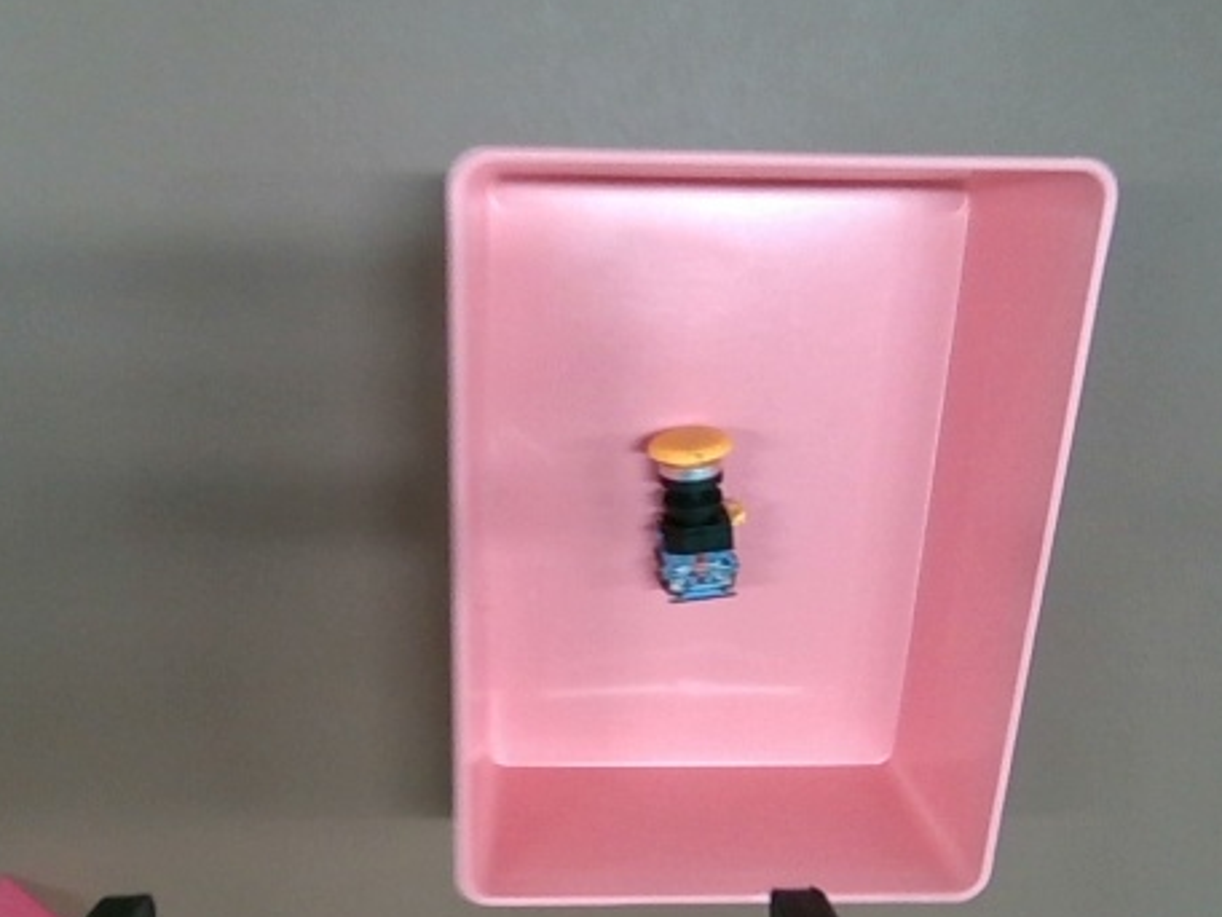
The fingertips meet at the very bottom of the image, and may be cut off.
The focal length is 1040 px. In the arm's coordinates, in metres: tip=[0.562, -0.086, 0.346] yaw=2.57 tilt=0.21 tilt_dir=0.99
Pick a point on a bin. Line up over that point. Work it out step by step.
Bin: at (716, 867)
Spot straight below the gripper: (505, 423)
Offset right in the image ≈ 0.098 m
Offset up in the image ≈ -0.196 m
Image right, in the arm's axes = (cos(yaw), sin(yaw)) = (cos(2.57), sin(2.57)) = (-0.841, 0.541)
Image up, in the arm's axes = (-sin(yaw), cos(yaw)) = (-0.541, -0.841)
Move = offset right × image right + offset up × image up = 0.098 × (-0.841, 0.541) + (-0.196) × (-0.541, -0.841) = (0.024, 0.218) m
Target = tip + move = (0.562, -0.086) + (0.024, 0.218) = (0.586, 0.132) m
Length of the move = √(0.024² + 0.218²) = 0.219 m
Lined up before moving (within 0.02 m)? 0.219 ≥ 0.02, so no
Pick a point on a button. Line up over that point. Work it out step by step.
Button: at (690, 518)
Spot straight below the gripper: (505, 423)
Offset right in the image ≈ 0.086 m
Offset up in the image ≈ -0.042 m
Image right, in the arm's axes = (cos(yaw), sin(yaw)) = (cos(2.57), sin(2.57)) = (-0.841, 0.541)
Image up, in the arm's axes = (-sin(yaw), cos(yaw)) = (-0.541, -0.841)
Move = offset right × image right + offset up × image up = 0.086 × (-0.841, 0.541) + (-0.042) × (-0.541, -0.841) = (-0.050, 0.082) m
Target = tip + move = (0.562, -0.086) + (-0.050, 0.082) = (0.512, -0.004) m
Length of the move = √((-0.050)² + 0.082²) = 0.096 m
Lined up before moving (within 0.02 m)? 0.096 ≥ 0.02, so no
